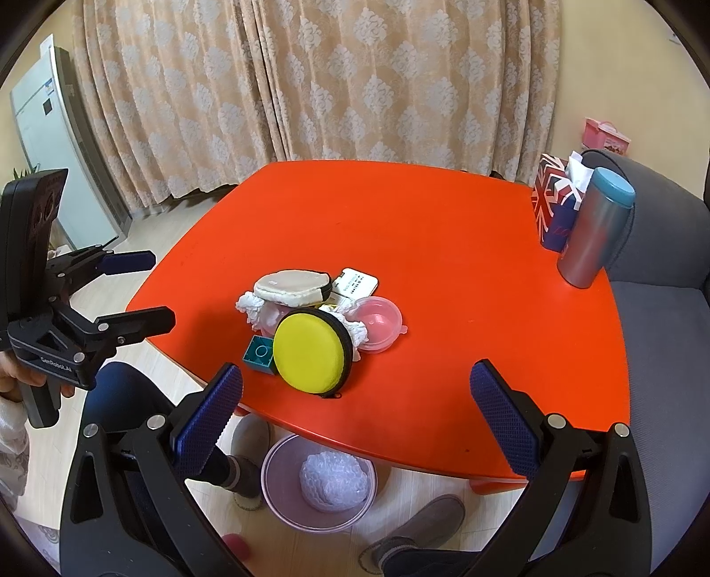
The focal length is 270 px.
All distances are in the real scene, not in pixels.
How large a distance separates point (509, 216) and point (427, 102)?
0.873 metres

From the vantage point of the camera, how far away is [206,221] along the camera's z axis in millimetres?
480

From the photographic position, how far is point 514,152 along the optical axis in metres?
1.007

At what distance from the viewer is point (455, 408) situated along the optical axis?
218 mm

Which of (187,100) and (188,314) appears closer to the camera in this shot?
(188,314)

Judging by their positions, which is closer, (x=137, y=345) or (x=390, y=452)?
(x=390, y=452)

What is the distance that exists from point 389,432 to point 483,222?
332 millimetres

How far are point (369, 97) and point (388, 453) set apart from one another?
1221mm

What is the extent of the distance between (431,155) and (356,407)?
3.974 feet

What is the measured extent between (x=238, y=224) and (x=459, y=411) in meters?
0.446

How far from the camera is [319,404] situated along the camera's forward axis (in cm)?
23.6

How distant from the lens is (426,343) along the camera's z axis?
26.6 cm

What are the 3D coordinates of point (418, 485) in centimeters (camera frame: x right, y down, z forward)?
(15.2, 47.5, 51.7)

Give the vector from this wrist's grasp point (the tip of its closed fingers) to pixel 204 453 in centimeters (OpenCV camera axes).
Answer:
(-5.1, 1.9, -6.1)

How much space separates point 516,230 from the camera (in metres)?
0.369

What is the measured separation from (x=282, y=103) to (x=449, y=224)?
1.017 m

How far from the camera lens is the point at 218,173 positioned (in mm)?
1325

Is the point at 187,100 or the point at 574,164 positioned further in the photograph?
the point at 187,100

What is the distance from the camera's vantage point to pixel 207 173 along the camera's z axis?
1304 mm

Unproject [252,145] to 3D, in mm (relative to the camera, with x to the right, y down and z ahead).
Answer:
(-525, -726, 1195)

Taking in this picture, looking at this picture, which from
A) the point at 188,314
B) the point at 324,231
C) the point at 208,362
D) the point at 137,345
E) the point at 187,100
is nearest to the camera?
the point at 208,362

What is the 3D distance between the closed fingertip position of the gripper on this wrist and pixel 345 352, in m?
0.089

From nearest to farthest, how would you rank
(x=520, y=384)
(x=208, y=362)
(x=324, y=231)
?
(x=520, y=384) → (x=208, y=362) → (x=324, y=231)

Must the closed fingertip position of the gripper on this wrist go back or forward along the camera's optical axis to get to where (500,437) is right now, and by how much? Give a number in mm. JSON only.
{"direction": "back", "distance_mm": 52}

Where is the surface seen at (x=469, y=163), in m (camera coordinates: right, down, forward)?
(0.552, -0.598, 1.133)

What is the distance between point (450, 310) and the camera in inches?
11.39

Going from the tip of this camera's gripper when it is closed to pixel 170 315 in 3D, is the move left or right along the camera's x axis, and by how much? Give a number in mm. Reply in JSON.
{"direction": "left", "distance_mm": 112}
